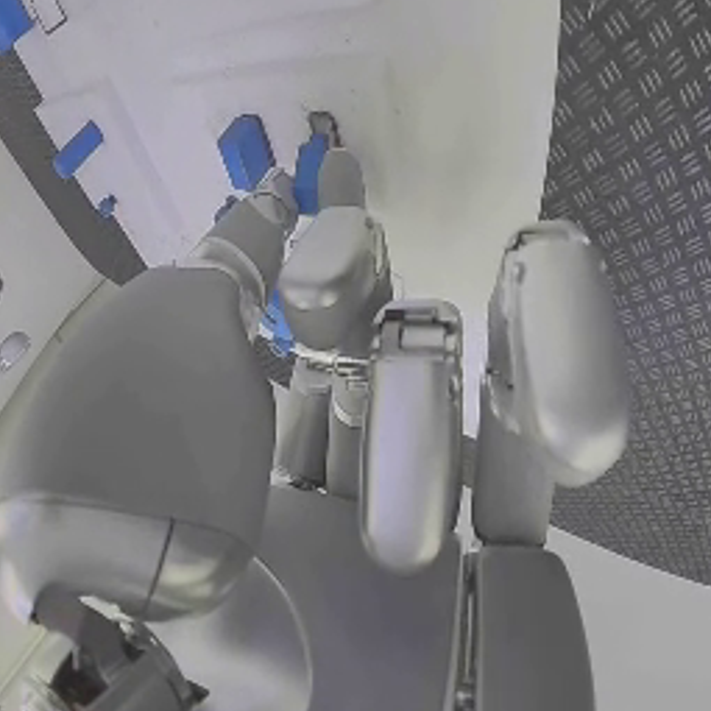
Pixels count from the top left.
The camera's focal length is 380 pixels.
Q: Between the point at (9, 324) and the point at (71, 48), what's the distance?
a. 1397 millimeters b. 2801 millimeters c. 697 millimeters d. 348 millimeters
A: a.
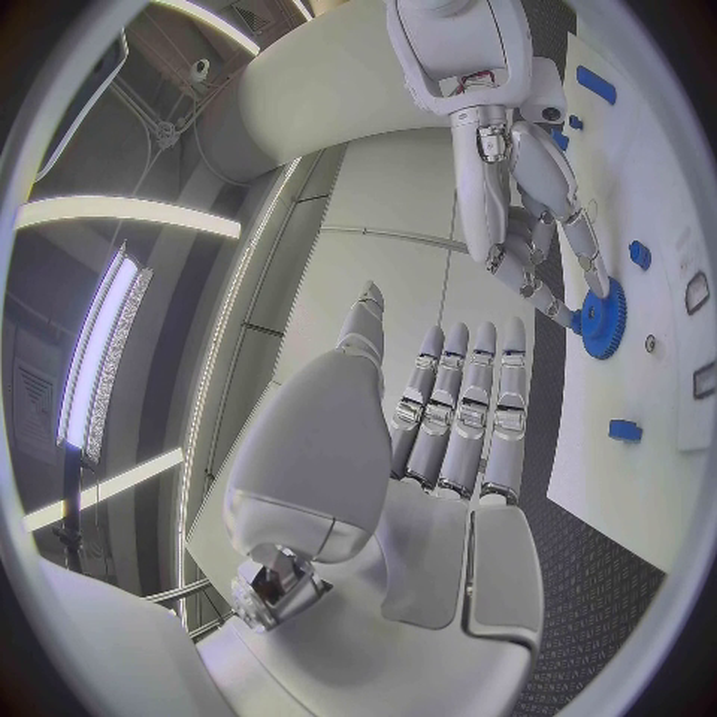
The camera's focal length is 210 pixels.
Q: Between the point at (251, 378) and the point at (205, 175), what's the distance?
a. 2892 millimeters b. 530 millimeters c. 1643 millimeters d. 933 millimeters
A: c.
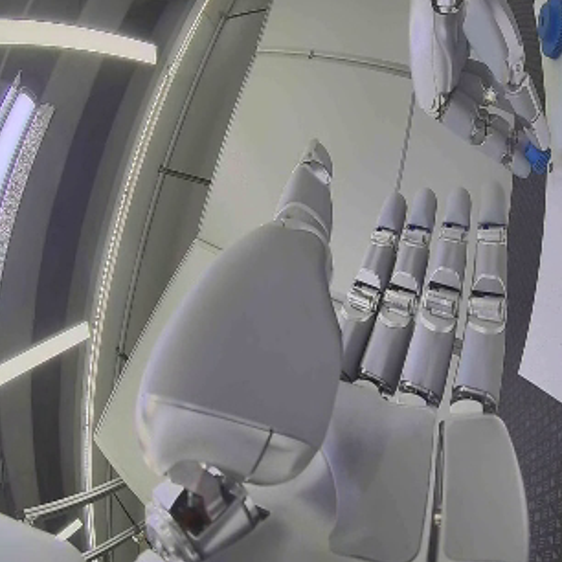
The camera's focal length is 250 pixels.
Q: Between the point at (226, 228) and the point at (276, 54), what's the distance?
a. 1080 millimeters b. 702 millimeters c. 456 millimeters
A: b.
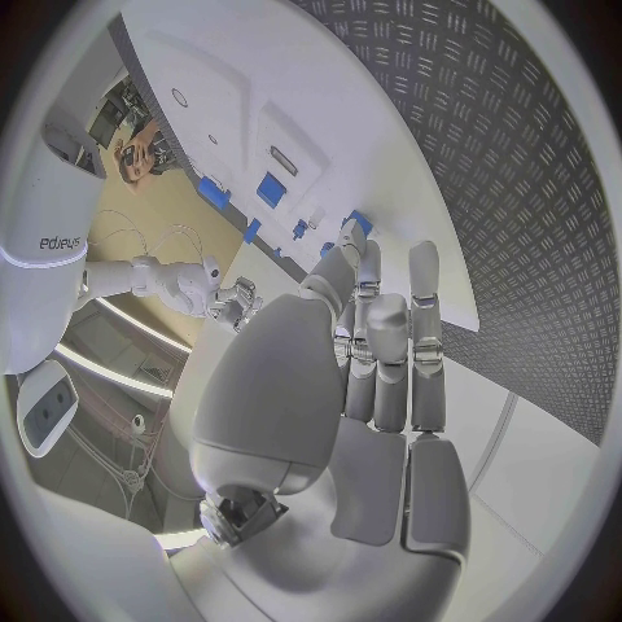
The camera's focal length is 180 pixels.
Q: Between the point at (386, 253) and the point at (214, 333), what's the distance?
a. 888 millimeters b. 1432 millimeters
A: b.
